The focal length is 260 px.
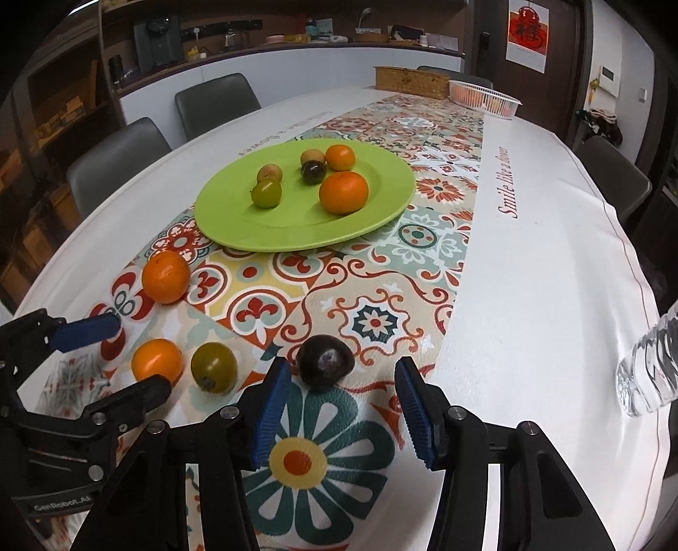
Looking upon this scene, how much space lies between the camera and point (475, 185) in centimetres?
26.4

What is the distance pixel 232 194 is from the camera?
0.800 ft

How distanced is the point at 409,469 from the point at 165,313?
0.627 ft

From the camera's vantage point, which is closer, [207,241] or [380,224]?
[380,224]

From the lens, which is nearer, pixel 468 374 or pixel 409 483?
pixel 409 483

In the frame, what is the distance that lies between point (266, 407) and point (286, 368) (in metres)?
0.029

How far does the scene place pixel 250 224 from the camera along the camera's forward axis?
20.5cm

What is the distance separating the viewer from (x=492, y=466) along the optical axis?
3.90 inches

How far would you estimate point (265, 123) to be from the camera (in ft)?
1.525

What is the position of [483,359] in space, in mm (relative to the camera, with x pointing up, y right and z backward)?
(-41, 85, -138)

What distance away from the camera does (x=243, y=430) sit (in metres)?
0.072

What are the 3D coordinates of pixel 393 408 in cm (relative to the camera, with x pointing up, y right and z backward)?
(-6.1, 2.6, -12.5)

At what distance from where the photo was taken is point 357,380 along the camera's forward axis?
13.5cm

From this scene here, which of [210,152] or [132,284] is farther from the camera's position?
[210,152]

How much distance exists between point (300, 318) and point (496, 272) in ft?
0.497

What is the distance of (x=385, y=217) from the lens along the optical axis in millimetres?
186

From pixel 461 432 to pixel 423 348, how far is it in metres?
0.079

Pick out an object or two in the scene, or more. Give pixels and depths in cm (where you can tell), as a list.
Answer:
- green plum (214, 367): 11.7 cm
- clear water bottle (648, 373)
- dark plum (324, 360): 12.1 cm
- white basket (485, 98): 55.5 cm
- wicker box (411, 83): 65.9 cm
- green plate (237, 229): 19.5 cm
